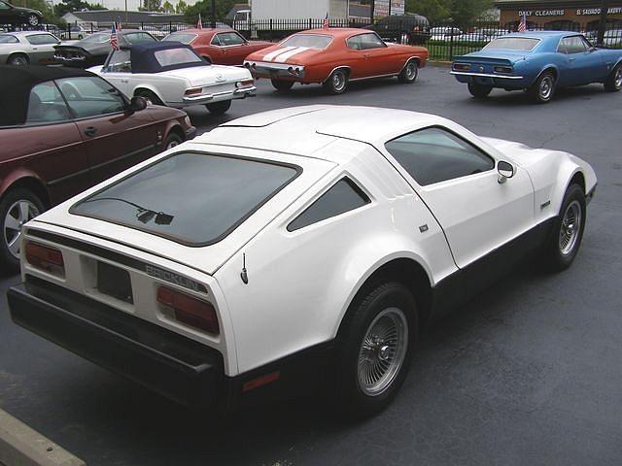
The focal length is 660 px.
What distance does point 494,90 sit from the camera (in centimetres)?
1653

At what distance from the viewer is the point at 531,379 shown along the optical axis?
378cm

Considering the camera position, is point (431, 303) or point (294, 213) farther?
point (431, 303)

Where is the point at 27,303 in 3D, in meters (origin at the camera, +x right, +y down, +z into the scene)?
(-1.44, 0.36, 3.37)

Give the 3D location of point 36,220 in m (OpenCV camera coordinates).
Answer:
(-1.45, -0.06, 3.51)

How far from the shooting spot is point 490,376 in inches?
150

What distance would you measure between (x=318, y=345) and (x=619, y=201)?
567 centimetres

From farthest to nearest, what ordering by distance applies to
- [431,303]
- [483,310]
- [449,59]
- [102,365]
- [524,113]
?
[449,59], [524,113], [483,310], [431,303], [102,365]

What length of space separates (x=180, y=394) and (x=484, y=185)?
8.01 ft

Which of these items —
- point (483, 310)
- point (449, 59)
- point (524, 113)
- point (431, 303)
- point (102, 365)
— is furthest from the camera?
point (449, 59)

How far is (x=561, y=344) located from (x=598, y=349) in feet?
0.71

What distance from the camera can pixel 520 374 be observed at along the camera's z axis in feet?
12.6

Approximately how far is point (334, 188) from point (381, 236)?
0.34m

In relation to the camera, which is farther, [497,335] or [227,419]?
[497,335]

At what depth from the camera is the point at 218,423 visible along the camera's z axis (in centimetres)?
339

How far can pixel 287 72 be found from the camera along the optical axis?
15000 millimetres

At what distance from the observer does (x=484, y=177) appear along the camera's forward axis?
4.29m

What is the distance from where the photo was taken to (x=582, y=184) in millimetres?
5430

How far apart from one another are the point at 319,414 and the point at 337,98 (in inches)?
495

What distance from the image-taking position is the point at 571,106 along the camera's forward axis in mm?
13953

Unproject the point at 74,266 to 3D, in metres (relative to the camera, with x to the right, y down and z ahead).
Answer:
(-1.15, 0.16, 3.22)

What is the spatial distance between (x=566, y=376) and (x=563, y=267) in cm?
169

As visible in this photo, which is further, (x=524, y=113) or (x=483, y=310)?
(x=524, y=113)
